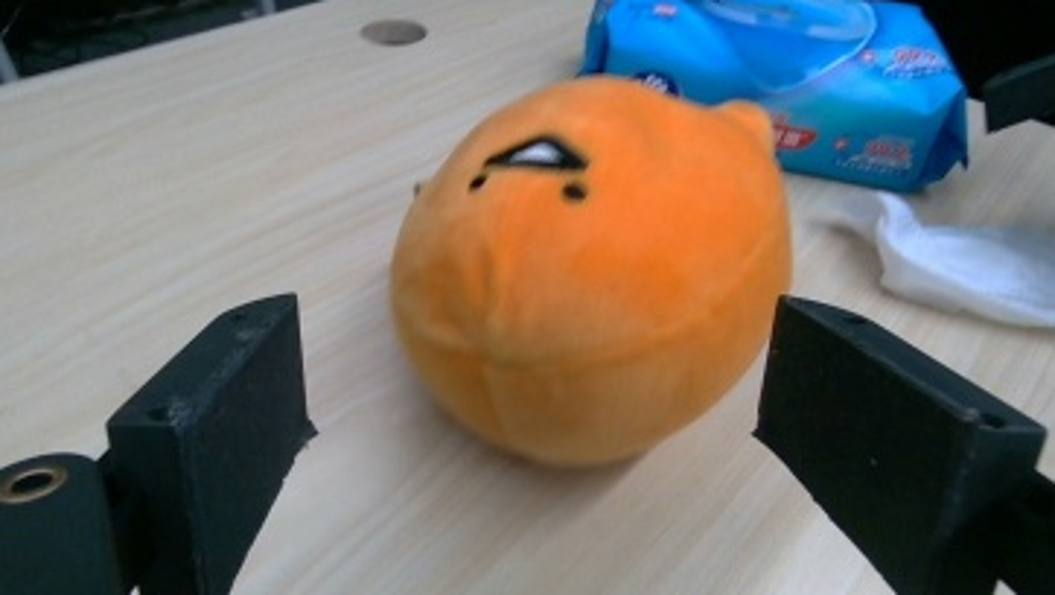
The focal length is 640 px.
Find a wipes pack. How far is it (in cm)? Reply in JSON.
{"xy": [834, 59], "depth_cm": 32.8}
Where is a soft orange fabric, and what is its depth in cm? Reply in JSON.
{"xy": [593, 258], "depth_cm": 15.5}
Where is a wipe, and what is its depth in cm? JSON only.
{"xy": [995, 272], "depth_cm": 28.7}
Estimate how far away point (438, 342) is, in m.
0.172
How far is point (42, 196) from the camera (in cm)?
31.4
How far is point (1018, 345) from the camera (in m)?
0.271
